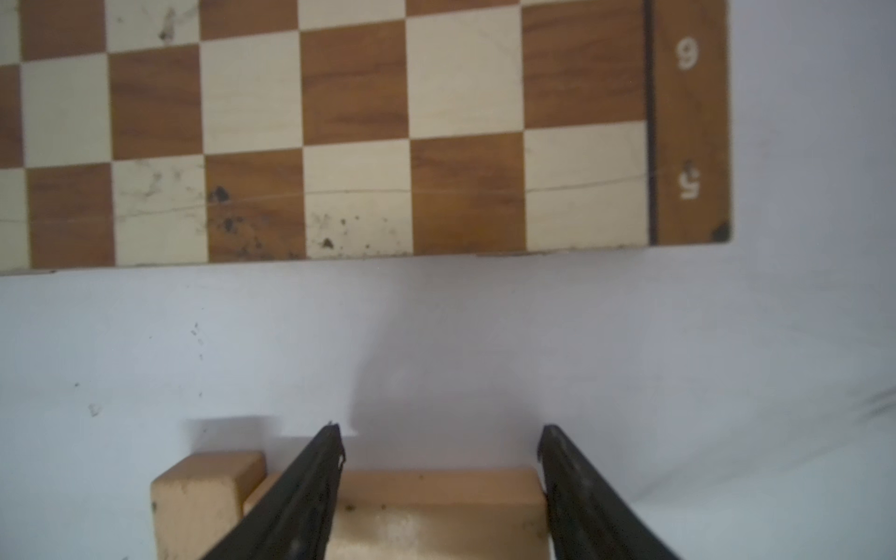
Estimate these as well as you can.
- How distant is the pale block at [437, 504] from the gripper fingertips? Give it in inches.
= 0.5
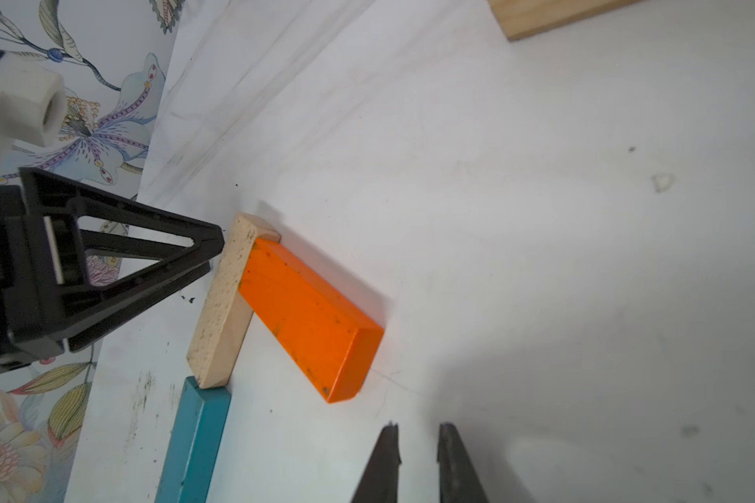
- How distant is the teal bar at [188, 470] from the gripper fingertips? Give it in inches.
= 5.7
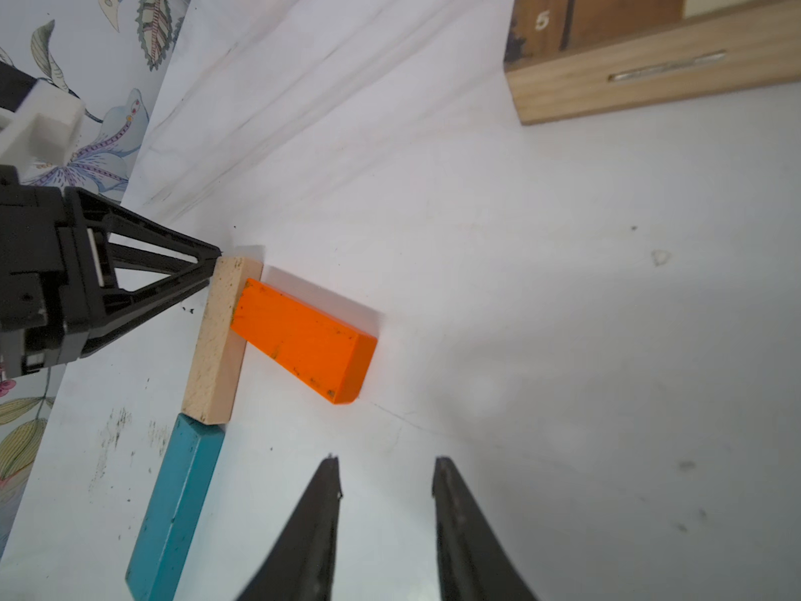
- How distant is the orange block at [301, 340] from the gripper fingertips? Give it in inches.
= 2.7
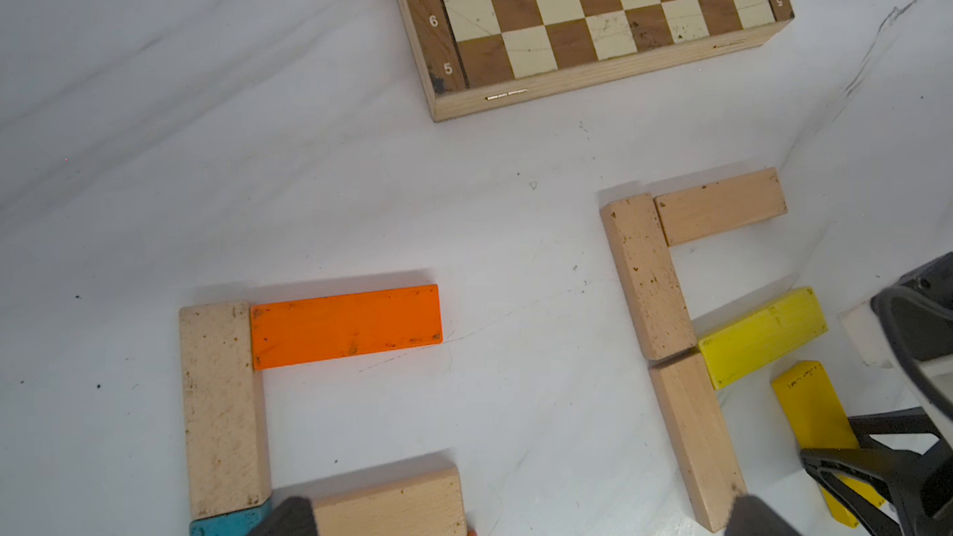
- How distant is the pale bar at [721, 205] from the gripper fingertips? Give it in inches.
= 9.3
